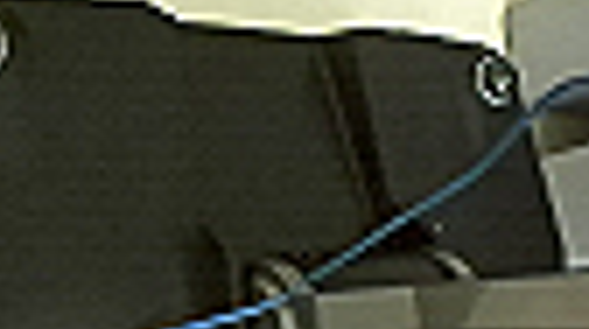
Is the spot at pixel x=459, y=45 nearer to the point the photo was taken from than the spot at pixel x=557, y=73? Answer yes or no. Yes.
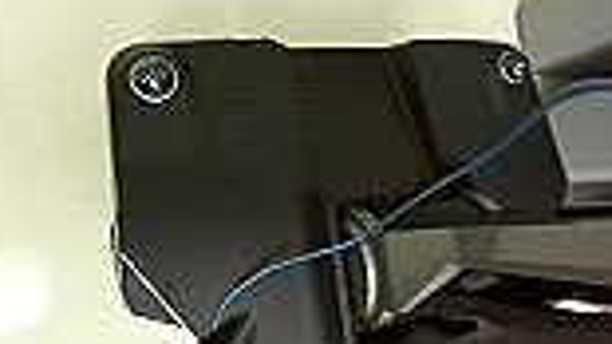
Is the spot at pixel x=527, y=77 nearer to the point the photo was taken from than the spot at pixel x=195, y=116? Answer yes or no. No.
